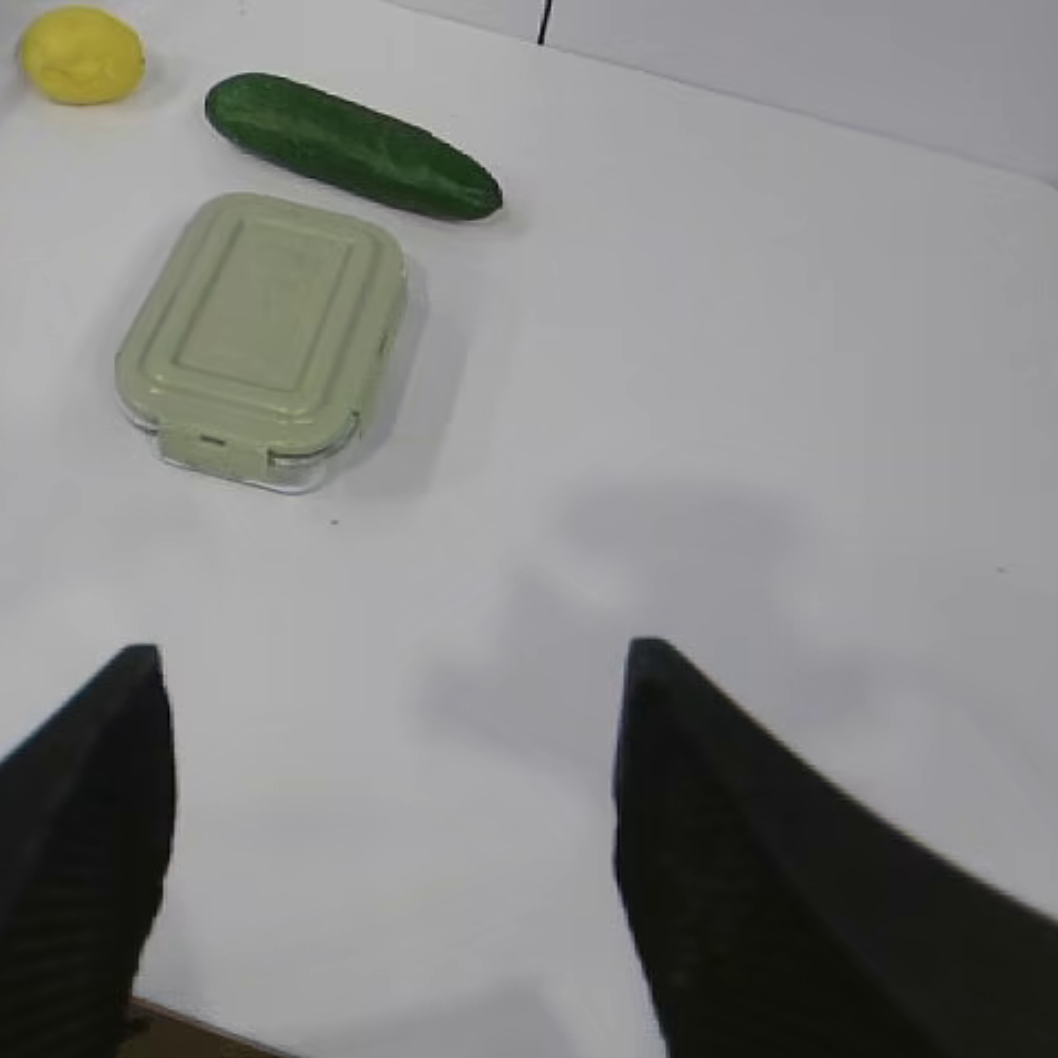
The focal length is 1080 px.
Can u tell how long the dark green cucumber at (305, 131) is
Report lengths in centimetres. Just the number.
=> 17.4
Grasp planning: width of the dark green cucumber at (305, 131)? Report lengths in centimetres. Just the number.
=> 4.3
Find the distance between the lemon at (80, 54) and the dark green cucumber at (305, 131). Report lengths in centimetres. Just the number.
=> 13.4
